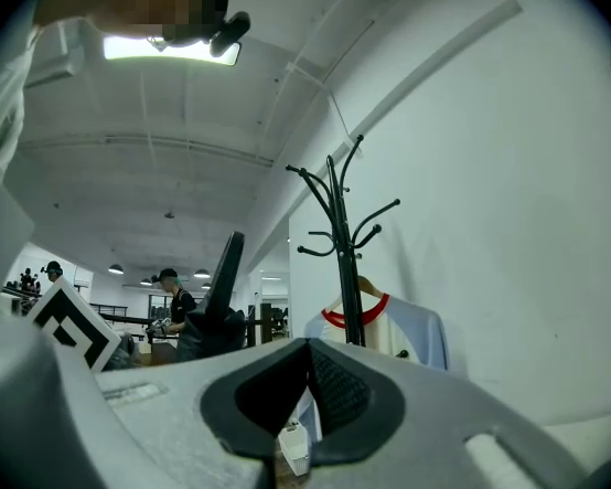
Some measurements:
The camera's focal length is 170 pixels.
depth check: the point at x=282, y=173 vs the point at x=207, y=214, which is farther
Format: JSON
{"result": "point at x=207, y=214"}
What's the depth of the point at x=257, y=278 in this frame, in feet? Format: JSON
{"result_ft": 15.5}
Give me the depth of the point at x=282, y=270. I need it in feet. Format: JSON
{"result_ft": 17.1}
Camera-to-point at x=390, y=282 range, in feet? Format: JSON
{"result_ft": 2.1}
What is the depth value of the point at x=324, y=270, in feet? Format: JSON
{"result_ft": 3.7}
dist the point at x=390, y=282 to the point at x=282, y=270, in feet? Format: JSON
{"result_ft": 15.5}
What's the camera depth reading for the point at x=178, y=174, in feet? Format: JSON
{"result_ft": 8.7}
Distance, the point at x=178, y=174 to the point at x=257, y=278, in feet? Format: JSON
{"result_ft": 10.9}
